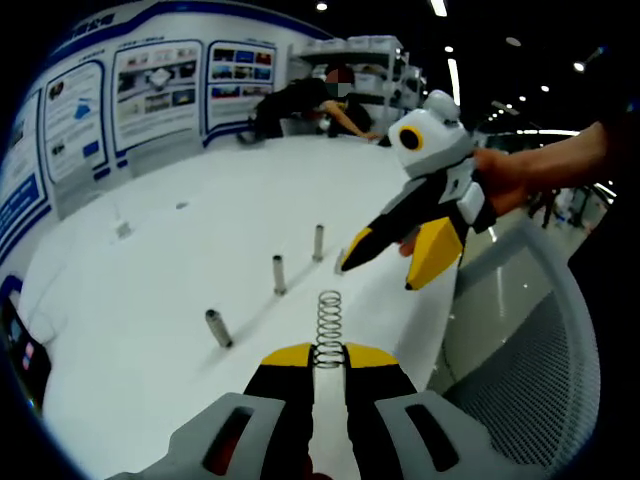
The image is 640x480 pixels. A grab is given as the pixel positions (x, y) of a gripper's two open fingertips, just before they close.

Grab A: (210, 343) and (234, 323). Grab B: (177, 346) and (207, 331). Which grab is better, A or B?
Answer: A

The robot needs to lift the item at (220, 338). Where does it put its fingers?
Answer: [[205, 339], [236, 323]]

